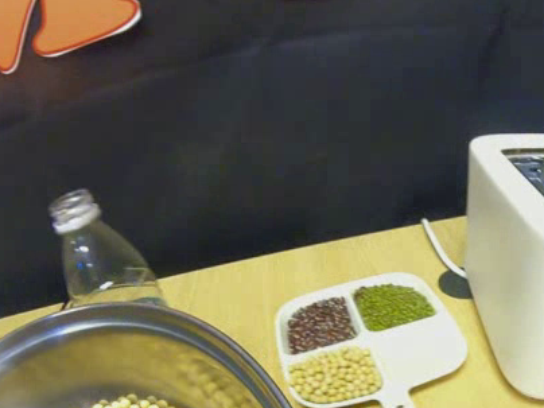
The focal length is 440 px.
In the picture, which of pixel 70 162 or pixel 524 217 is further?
pixel 70 162

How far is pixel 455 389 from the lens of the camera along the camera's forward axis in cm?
28.0

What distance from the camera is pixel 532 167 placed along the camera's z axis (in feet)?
0.95

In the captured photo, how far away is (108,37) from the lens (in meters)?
0.49

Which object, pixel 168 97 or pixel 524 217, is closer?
pixel 524 217

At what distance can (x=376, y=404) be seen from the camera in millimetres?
284

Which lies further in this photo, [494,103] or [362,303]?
[494,103]

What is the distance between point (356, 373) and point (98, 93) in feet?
1.59

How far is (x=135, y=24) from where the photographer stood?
1.604ft

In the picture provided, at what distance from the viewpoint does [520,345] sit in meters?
0.24

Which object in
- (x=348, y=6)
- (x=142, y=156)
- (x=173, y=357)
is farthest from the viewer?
(x=142, y=156)

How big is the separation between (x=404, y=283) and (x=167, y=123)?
1.216ft

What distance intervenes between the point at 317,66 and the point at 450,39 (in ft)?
0.60

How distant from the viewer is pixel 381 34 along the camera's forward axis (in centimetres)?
51.2

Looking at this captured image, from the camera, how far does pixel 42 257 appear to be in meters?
0.60

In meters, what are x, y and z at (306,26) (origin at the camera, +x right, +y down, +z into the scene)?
(0.029, -0.259, 0.508)

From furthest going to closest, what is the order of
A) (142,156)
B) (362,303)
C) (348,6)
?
1. (142,156)
2. (348,6)
3. (362,303)

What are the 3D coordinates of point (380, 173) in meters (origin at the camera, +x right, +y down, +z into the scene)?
(0.148, -0.052, 0.588)

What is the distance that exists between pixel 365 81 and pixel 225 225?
0.29m

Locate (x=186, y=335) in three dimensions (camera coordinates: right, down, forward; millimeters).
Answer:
(-37, 59, 169)

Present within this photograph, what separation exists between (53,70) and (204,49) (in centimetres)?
20.5

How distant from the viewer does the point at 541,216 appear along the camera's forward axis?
21.5 centimetres

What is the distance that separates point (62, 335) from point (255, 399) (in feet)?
0.39
